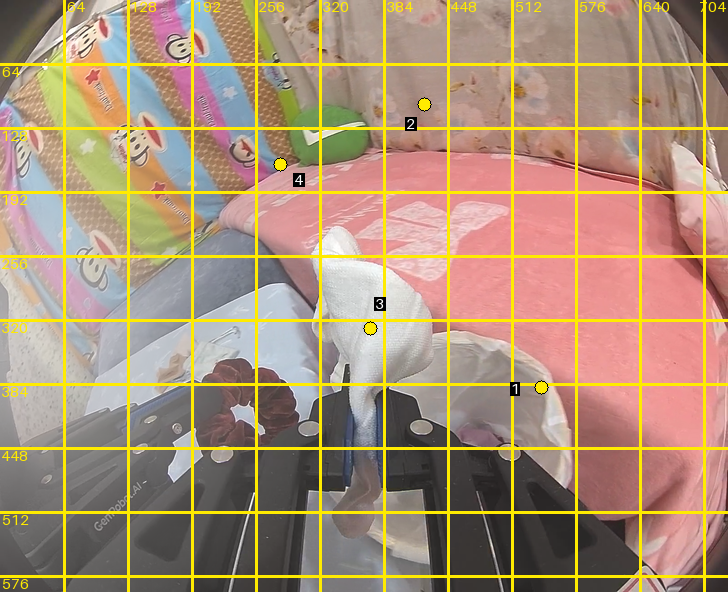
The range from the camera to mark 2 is 79.9 centimetres.
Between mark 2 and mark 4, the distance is 68.5 centimetres.
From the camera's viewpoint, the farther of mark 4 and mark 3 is mark 4.
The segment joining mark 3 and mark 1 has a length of 25.3 centimetres.
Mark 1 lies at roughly 25.0 centimetres from the camera.
